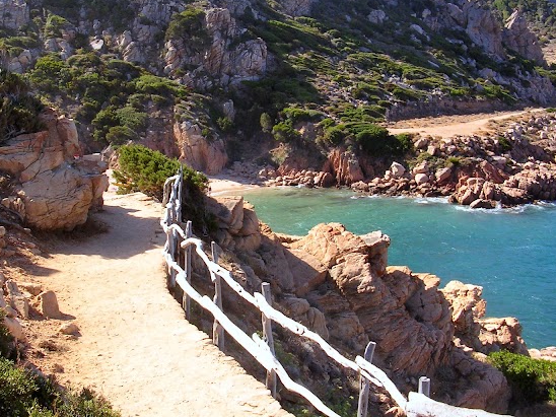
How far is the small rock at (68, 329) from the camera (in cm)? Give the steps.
Endpoints: (59, 328), (80, 330)
Real size ≈ 29.4 cm
Size in the image = sqrt((80 - 59)^2 + (330 - 328)^2) = 21 px
Focal length ≈ 520 px
Distance = focal length * real size / size in the image = 520 * 29.4 / 21 = 728.0 cm
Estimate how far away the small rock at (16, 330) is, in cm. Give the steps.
Endpoints: (7, 316), (22, 341)
Real size ≈ 36.1 cm
Size in the image = sqrt((22 - 7)^2 + (341 - 316)^2) = 29 px
Distance = focal length * real size / size in the image = 520 * 36.1 / 29 = 647.3 cm
